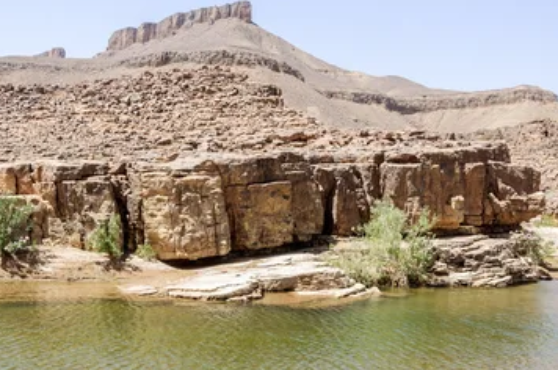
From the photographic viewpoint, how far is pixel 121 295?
1939 cm

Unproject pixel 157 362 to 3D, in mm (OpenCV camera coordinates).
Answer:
(-2367, 3458, 13427)

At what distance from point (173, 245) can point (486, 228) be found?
40.6 feet

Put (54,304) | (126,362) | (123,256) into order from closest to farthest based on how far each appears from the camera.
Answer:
(126,362)
(54,304)
(123,256)

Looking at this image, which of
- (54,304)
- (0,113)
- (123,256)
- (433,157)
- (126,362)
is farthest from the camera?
(0,113)

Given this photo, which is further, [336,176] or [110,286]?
[336,176]

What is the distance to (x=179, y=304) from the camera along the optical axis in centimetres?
1855

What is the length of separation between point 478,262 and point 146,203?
11.4 metres

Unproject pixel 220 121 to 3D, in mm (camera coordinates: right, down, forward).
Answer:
(-3855, -4154, 45001)

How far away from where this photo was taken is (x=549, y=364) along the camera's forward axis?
1457 cm

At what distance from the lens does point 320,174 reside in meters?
25.6

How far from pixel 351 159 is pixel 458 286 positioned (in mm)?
6440

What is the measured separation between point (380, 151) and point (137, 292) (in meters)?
11.7

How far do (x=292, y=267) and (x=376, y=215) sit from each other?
16.7 ft

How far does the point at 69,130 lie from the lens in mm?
43615

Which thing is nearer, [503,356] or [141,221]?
[503,356]

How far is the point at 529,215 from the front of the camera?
2710cm

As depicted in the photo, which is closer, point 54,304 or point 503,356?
point 503,356

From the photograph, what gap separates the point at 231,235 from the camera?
77.0ft

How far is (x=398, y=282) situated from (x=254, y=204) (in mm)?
5295

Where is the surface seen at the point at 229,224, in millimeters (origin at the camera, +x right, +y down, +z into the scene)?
(-1670, 1341, 23251)

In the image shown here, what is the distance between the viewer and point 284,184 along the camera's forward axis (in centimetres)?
2380

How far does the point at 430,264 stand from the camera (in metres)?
23.4
